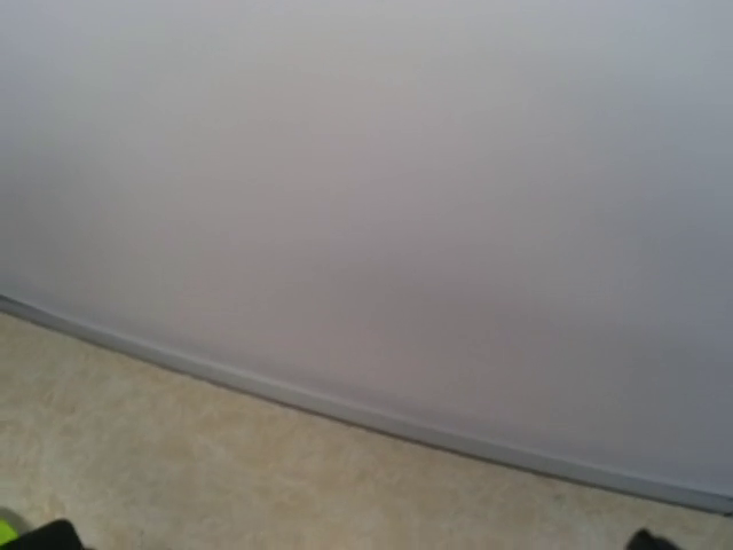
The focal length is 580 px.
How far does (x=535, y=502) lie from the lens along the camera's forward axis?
54.4 cm

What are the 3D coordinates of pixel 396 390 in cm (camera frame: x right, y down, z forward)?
(3.8, 12.1, 60.9)

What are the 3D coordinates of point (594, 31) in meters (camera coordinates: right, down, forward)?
(0.153, -0.159, 0.350)

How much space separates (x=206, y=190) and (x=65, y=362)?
0.301 meters

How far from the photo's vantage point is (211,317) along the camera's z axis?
63.0 cm

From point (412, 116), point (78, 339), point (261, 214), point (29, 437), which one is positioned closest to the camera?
point (412, 116)

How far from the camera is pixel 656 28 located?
33.6cm

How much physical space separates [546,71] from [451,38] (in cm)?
6.9

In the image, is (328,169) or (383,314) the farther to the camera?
(383,314)

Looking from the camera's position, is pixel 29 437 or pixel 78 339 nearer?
pixel 29 437

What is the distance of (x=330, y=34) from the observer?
1.327 ft

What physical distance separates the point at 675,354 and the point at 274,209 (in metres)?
0.379

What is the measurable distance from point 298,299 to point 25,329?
38.4cm

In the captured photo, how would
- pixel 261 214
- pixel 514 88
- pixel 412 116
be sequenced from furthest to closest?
1. pixel 261 214
2. pixel 412 116
3. pixel 514 88

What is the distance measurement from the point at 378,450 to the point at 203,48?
0.414 m

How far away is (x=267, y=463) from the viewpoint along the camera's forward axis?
1.852 feet

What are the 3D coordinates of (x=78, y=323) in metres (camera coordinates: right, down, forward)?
(-0.365, 0.062, 0.710)

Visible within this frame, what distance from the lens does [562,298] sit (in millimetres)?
480

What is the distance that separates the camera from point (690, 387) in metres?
0.492

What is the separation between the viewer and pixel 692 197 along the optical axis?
393mm

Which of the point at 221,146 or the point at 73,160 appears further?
the point at 73,160

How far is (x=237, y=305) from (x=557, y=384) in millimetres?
332

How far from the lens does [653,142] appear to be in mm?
380
